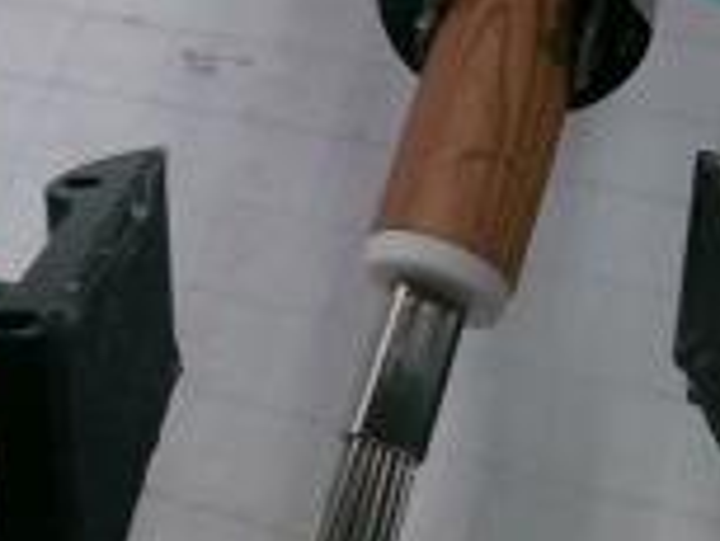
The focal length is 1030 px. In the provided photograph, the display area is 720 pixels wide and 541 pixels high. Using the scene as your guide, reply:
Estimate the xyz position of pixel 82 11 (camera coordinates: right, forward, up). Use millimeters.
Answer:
(-65, 231, 60)

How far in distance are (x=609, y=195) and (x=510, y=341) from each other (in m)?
0.037

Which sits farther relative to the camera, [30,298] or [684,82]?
[684,82]

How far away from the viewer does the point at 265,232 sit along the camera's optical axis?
0.205m

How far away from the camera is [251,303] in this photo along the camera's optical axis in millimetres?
200

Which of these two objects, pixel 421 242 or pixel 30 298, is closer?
pixel 30 298

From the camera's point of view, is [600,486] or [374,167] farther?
[374,167]

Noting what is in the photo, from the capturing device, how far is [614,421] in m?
0.186

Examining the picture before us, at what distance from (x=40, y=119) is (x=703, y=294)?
0.154m

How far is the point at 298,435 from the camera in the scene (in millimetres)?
190

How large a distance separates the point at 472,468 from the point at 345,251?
0.048m

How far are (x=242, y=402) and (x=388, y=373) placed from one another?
7.8 centimetres

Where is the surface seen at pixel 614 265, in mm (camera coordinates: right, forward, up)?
(48, 197, 1)

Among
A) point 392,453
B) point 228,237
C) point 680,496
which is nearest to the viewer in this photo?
point 392,453

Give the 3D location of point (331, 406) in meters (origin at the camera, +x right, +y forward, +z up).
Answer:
(-0.005, 0.191, -0.025)

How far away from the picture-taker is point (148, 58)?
225 millimetres

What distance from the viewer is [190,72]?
8.74 inches

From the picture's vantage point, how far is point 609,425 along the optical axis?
0.186 metres

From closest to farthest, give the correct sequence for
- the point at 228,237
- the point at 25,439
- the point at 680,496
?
the point at 25,439 → the point at 680,496 → the point at 228,237

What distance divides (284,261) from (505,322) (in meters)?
0.045

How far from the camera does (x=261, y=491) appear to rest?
186mm

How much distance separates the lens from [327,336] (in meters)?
0.196

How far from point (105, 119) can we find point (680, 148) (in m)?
0.121
